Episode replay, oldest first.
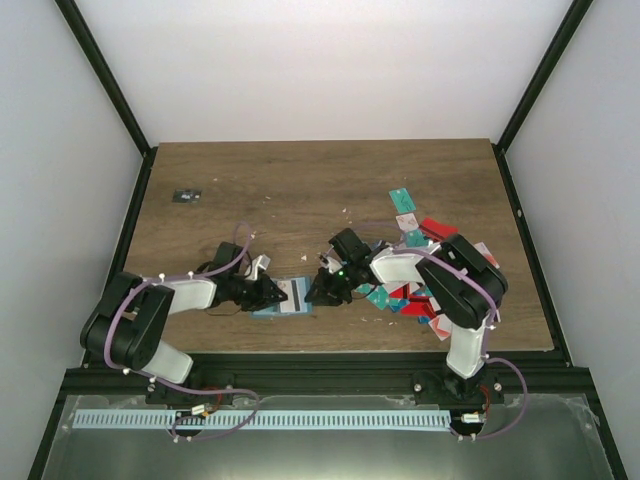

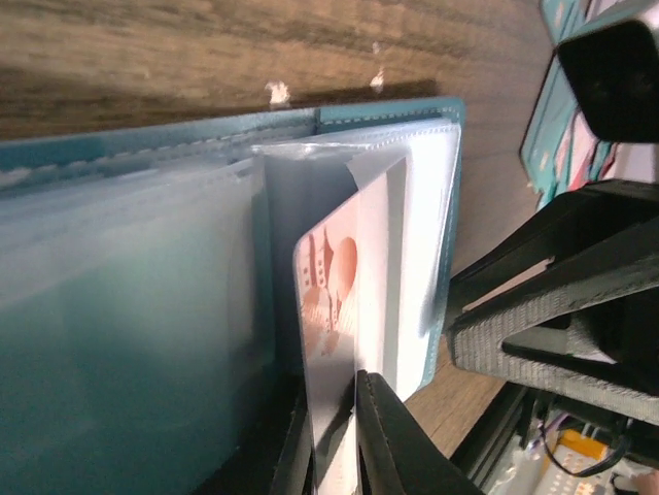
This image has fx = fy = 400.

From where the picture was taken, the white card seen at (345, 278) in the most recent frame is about 0.09 m away.
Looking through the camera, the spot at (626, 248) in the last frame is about 0.11 m away.
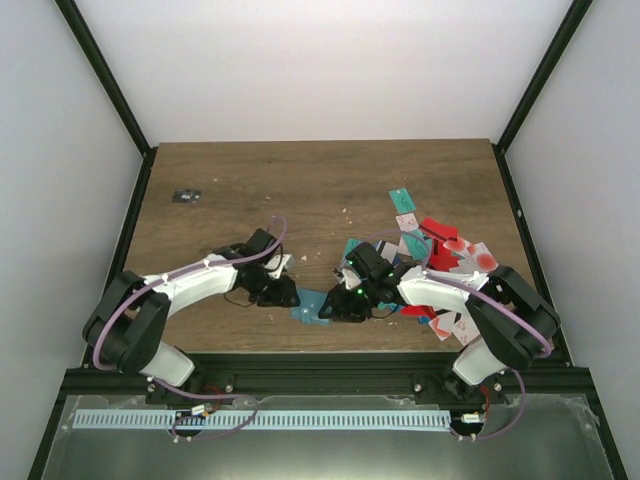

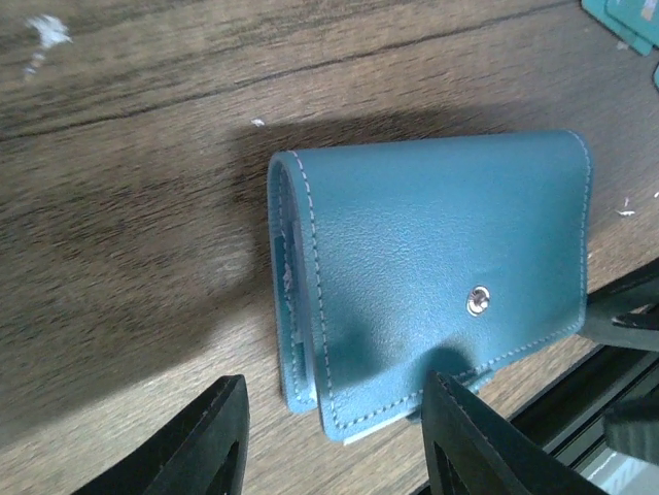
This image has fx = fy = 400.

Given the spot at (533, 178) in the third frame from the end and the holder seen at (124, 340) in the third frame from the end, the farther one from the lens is the spot at (533, 178) in the third frame from the end.
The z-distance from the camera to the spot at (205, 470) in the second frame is 0.08 m.
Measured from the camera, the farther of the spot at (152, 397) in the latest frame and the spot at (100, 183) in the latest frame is the spot at (152, 397) in the latest frame.
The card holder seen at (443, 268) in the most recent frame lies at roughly 0.09 m from the camera.
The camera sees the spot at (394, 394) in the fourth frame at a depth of 0.10 m.
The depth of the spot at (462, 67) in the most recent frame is 0.12 m.
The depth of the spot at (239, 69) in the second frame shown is 0.07 m.
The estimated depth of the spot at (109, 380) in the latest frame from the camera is 0.10 m.
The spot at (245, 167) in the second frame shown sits 0.07 m from the camera.
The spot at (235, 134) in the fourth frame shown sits 0.10 m from the camera.
